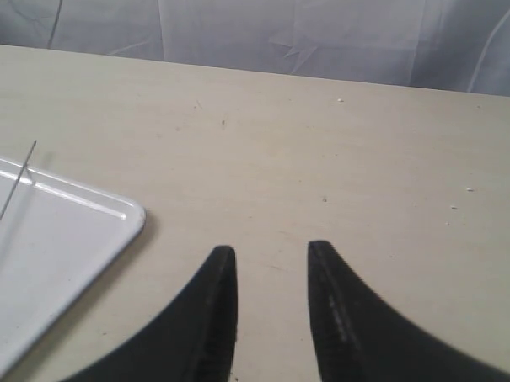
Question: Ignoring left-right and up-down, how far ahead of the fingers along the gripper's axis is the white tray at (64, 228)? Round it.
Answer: I'd say 9 inches.

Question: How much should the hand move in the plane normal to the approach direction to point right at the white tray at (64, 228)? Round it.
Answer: You'd move 7 inches to the left and 4 inches down.

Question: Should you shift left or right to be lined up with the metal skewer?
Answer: Looks like left.

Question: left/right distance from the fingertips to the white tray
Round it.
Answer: It's 7 inches to the left.

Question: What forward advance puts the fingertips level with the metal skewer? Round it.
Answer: Something like 14 inches.

